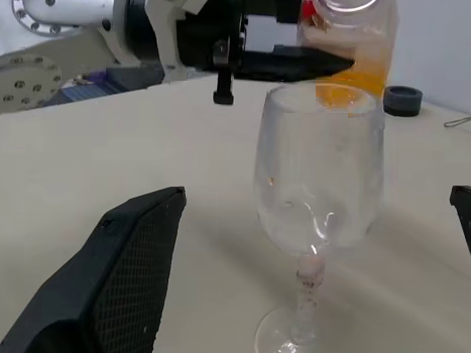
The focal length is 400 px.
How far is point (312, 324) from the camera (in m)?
0.27
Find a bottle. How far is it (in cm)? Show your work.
Pixel: (349, 7)
Endpoints: (301, 8), (396, 28)
Span in the image = √((396 - 301)² + (28 - 8)²) = 97 px
True span ≈ 6.1 cm
Depth = focal length · true span / span in the image = 400 · 6.1 / 97 = 25.2 cm
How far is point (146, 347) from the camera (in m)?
0.07
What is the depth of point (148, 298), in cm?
7.7
